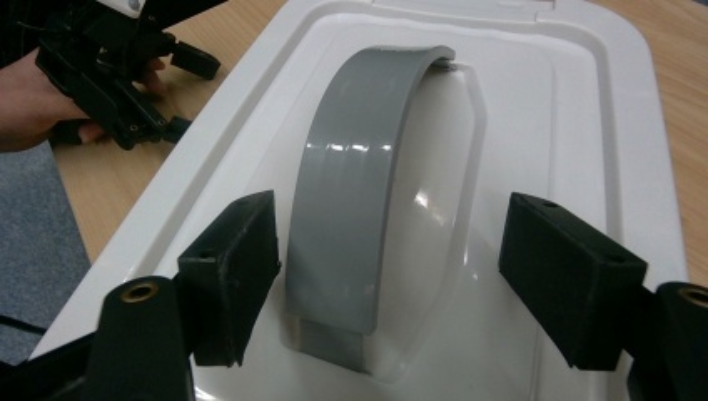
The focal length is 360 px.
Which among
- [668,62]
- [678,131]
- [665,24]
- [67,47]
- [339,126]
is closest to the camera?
[339,126]

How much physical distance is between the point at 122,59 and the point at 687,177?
42.7cm

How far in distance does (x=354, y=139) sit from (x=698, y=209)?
0.964ft

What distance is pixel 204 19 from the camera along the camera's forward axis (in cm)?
41.8

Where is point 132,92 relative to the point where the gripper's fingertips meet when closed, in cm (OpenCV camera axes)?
(-17.2, -8.6, 15.4)

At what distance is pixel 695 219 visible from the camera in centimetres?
24.7

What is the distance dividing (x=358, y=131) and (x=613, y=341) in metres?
0.065

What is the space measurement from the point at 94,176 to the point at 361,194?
1.042 ft

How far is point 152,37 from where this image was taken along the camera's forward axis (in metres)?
0.311

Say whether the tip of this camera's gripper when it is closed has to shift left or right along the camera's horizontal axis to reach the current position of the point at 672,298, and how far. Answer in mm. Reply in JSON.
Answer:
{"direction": "right", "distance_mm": 44}

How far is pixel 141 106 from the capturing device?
0.265 m

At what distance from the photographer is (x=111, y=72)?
0.262 metres

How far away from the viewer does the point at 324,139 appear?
84 mm

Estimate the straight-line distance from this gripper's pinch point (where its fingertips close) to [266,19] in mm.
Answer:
376

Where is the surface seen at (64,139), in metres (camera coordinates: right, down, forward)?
(-0.256, -0.054, 0.319)

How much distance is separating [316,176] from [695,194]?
307 mm

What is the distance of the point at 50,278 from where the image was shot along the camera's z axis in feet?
3.044

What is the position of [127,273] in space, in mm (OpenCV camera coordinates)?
(-72, 23, 116)

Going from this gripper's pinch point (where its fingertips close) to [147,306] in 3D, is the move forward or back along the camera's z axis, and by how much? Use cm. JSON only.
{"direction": "back", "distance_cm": 5.4}

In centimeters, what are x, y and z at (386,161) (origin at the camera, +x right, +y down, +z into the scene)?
(0.7, -0.8, 7.9)

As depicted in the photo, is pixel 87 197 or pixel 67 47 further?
pixel 87 197

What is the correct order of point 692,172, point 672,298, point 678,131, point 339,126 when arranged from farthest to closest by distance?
point 678,131 → point 692,172 → point 339,126 → point 672,298

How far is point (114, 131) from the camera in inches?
10.05

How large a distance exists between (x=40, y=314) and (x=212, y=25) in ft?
2.958

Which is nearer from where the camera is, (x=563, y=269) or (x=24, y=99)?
(x=563, y=269)

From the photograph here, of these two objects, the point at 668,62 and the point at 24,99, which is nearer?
the point at 24,99

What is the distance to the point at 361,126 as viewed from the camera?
84 mm
